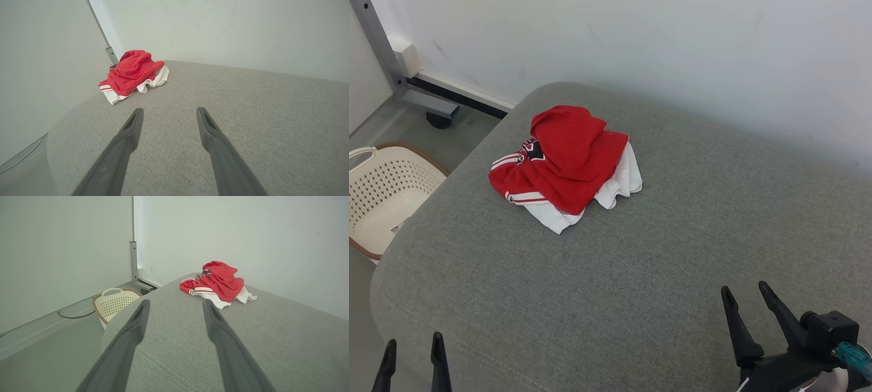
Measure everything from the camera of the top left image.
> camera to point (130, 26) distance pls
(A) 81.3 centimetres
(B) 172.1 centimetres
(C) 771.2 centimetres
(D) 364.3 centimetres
(A) 81.3 centimetres
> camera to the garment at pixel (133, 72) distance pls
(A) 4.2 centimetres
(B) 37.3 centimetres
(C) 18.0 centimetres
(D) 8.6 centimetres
(B) 37.3 centimetres
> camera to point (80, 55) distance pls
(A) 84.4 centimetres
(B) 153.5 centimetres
(A) 84.4 centimetres
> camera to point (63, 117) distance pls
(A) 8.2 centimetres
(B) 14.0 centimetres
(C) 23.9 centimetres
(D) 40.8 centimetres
(D) 40.8 centimetres
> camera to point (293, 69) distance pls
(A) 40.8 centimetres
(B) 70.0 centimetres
(A) 40.8 centimetres
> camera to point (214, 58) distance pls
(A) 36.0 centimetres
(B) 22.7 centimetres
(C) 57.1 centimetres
(C) 57.1 centimetres
